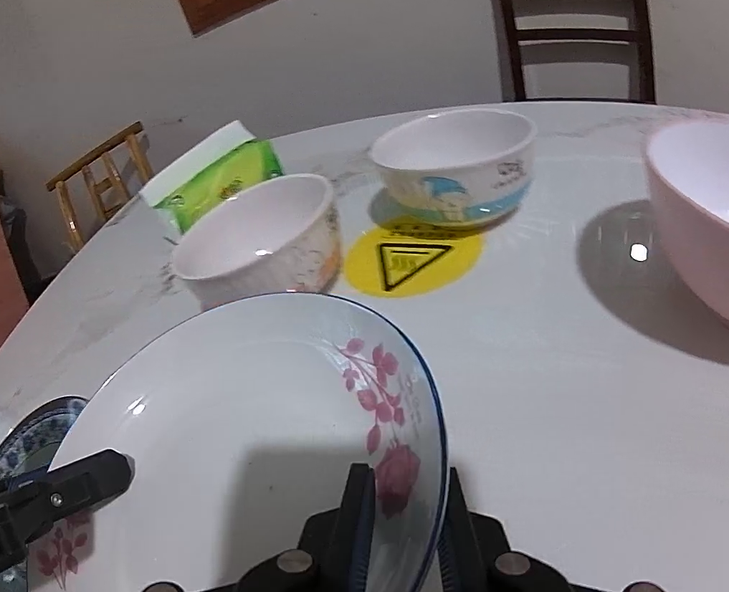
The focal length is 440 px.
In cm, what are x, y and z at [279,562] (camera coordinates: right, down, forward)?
(-1.7, 4.9, 7.0)

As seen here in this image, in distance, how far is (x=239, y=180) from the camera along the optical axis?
1.424ft

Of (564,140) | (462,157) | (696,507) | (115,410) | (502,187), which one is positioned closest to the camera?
(696,507)

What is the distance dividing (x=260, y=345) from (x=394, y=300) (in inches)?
4.36

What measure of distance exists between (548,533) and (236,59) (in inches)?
52.01

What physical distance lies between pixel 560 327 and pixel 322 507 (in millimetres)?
154

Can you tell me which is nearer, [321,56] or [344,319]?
[344,319]

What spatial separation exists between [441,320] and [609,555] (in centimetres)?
15.3

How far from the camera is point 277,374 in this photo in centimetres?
17.2

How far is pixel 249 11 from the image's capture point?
0.999 meters

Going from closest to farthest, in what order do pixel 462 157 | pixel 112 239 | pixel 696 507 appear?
pixel 696 507, pixel 462 157, pixel 112 239

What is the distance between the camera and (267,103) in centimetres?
118.4

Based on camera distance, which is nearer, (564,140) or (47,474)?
(47,474)

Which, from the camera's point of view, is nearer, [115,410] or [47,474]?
[47,474]

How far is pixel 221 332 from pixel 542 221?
0.733 feet

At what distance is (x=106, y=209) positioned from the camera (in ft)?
4.474

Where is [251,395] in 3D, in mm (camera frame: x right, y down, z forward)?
(-46, 39, 172)

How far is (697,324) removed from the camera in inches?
7.30

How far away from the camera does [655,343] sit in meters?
0.186

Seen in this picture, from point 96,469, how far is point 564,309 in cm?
23.9

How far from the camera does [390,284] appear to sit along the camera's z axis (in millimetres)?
282

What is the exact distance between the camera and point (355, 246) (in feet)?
1.085

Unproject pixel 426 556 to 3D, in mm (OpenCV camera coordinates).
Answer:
(13, 58, 86)
